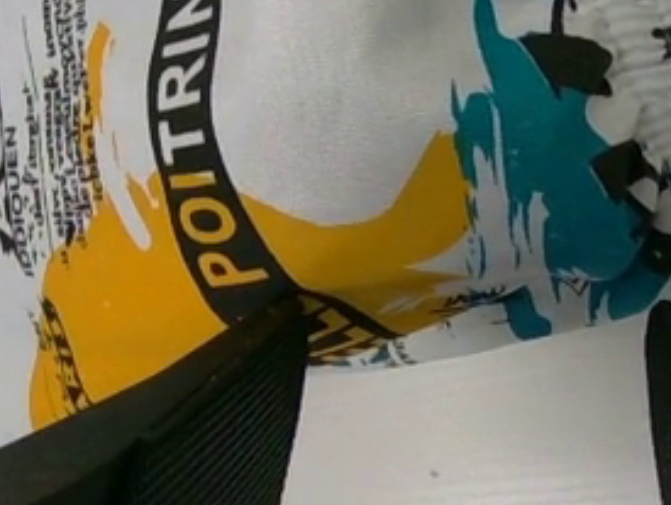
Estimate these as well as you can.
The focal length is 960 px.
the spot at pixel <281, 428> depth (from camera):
13.8 cm
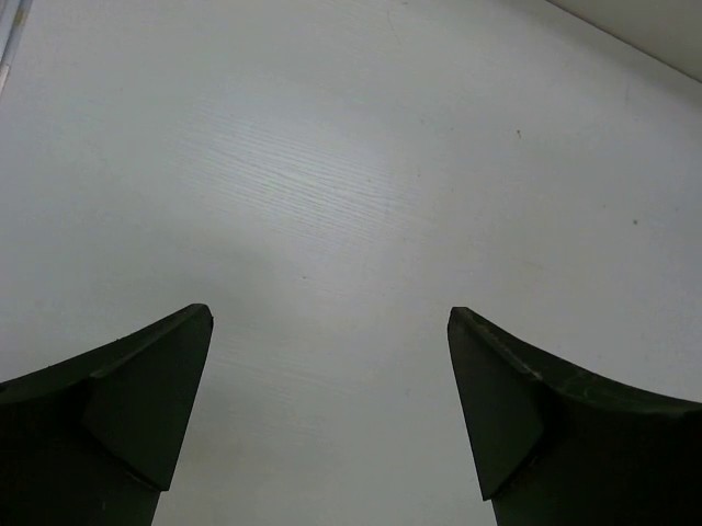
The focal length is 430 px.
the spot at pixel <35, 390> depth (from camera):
7.6 cm
